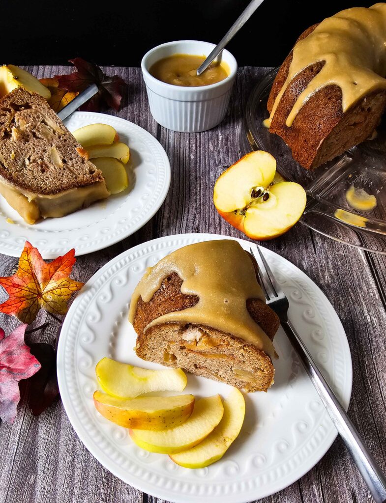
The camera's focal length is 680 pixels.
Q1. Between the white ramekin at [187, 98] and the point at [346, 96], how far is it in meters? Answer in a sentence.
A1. The estimated distance from the white ramekin at [187, 98] to the point at [346, 96] is 0.17 meters.

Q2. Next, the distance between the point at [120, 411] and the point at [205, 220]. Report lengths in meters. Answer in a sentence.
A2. The segment joining the point at [120, 411] and the point at [205, 220] has a length of 0.23 meters.

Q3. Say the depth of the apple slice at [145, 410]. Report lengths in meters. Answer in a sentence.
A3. Relative to the camera, the apple slice at [145, 410] sits at a depth of 0.44 meters.

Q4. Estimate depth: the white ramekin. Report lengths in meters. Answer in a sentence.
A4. The depth of the white ramekin is 0.67 meters.

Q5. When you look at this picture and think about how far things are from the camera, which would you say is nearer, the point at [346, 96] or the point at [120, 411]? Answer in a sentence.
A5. Between the point at [346, 96] and the point at [120, 411], the one more in the foreground is the point at [120, 411].

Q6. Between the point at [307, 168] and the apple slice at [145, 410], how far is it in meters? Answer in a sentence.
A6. Going straight from the apple slice at [145, 410] to the point at [307, 168] covers 0.29 meters.

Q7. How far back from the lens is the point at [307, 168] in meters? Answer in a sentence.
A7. The camera is separated from the point at [307, 168] by 0.63 meters.

